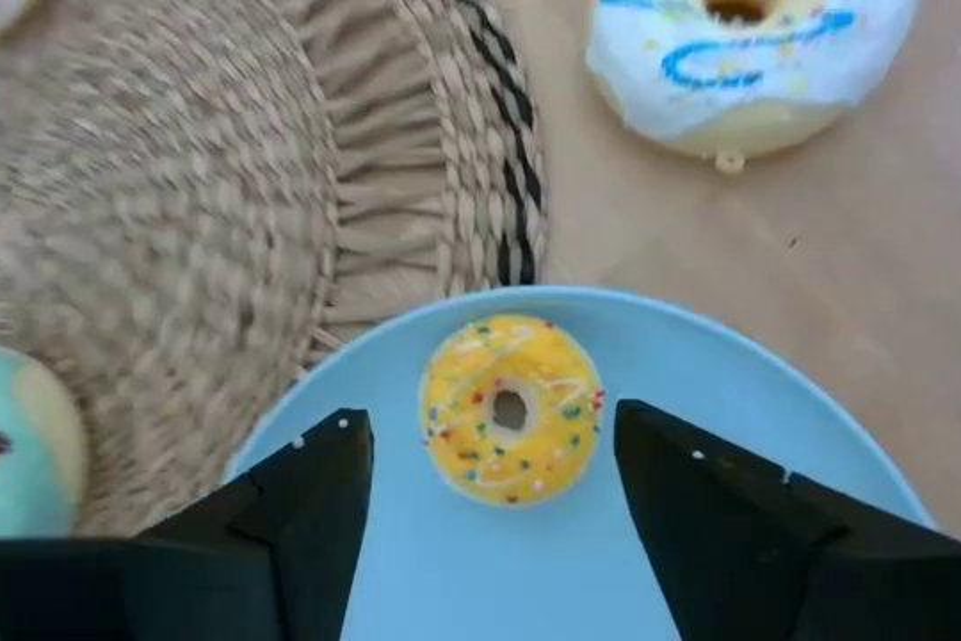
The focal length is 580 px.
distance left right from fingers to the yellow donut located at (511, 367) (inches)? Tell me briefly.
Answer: Probably 0.2 inches to the right.
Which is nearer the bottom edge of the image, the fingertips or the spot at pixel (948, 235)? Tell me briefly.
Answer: The fingertips are closer to the bottom edge than the spot at pixel (948, 235).
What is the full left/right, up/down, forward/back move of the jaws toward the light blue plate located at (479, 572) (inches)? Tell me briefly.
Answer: 0.1 inches to the left, 2.2 inches down and 0.9 inches forward from the fingertips.
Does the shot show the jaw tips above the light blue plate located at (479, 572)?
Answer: Yes.
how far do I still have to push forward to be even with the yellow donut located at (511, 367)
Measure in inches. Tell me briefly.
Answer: 1.3 inches or so.
